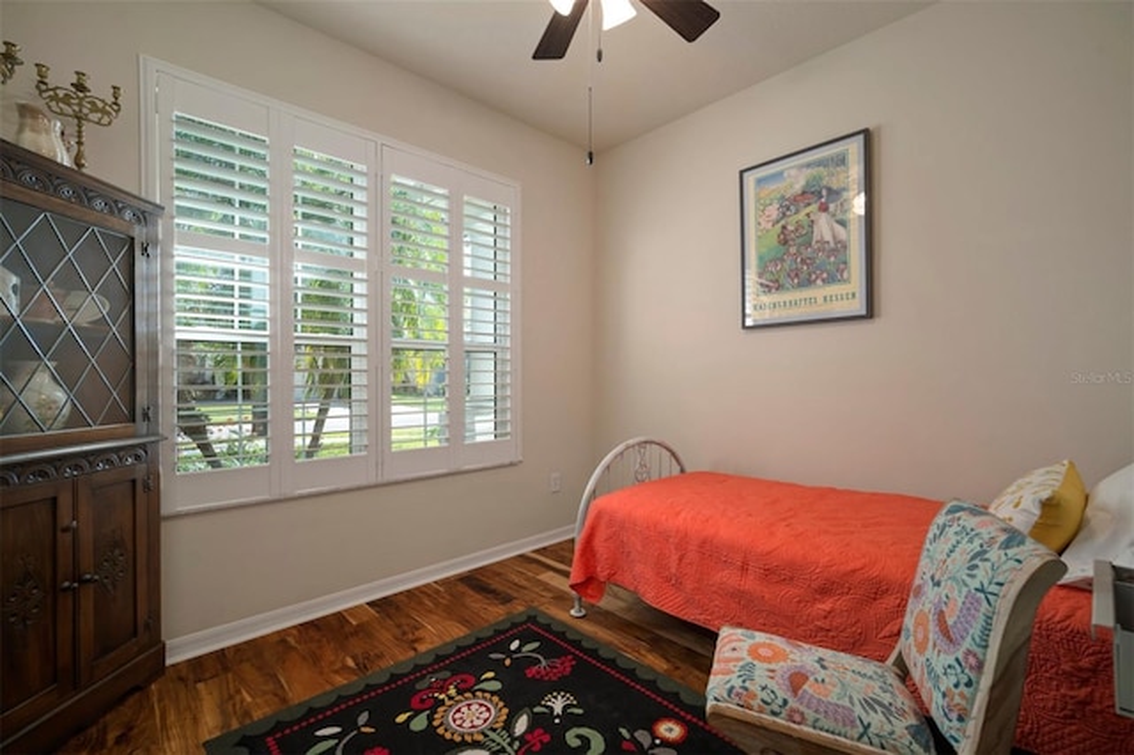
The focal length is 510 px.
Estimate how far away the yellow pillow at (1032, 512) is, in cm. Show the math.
Endpoints: (1003, 490), (1075, 536)
Physical size ≈ 26.5 cm
Apparent size = √((1075 − 1003)² + (536 − 490)²) = 85 px
Distance = focal length × physical size / apparent size = 510 × 26.5 / 85 = 159.0 cm
